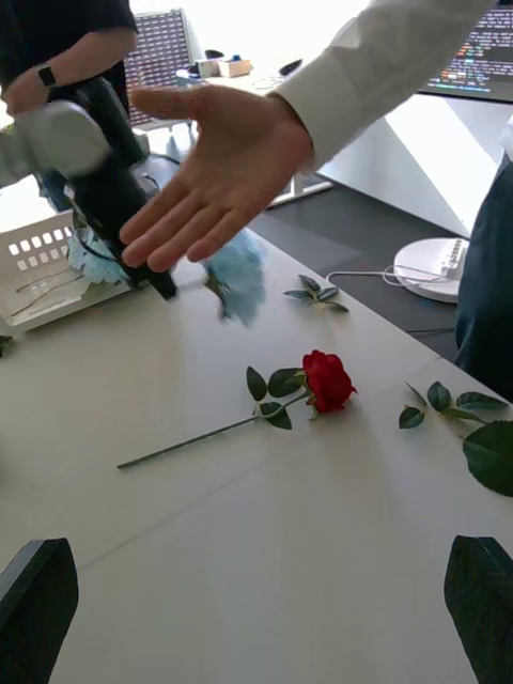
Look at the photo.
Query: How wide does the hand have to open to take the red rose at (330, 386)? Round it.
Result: That'd be about 5cm.
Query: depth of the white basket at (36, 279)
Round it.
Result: Close to 95cm.
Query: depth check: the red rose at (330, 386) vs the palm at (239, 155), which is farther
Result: That's the red rose.
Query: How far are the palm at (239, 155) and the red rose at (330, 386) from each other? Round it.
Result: ~32cm
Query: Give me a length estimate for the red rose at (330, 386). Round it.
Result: I'd put the red rose at (330, 386) at 9cm.
